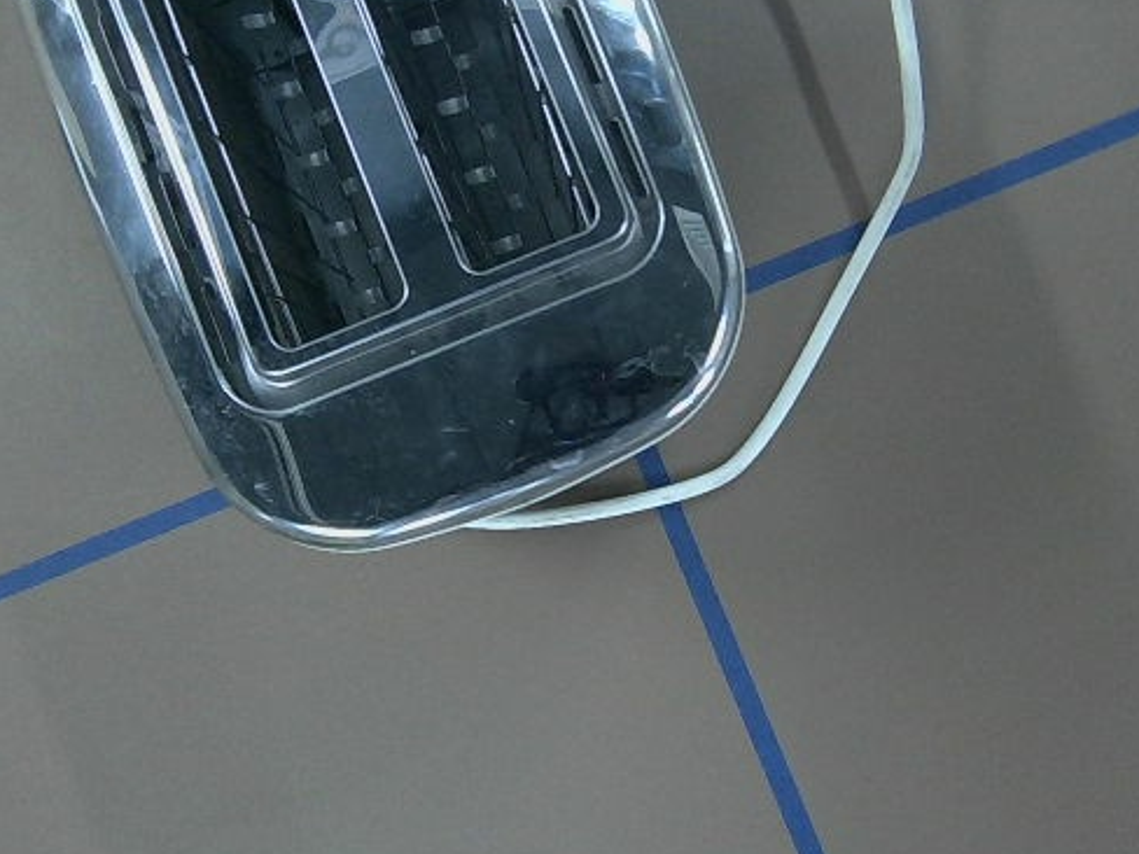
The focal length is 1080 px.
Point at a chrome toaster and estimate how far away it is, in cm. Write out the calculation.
Pixel: (369, 162)
Opposite edges: (106, 240), (670, 50)
Span in pixels = sqrt((670 - 106)^2 + (240 - 50)^2) = 595 px
Real span: about 15.4 cm
Distance = focal length * real span / span in pixels = 1080 * 15.4 / 595 = 28.0 cm
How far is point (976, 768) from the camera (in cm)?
44.1
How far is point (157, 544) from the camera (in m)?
0.467
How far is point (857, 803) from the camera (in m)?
0.444
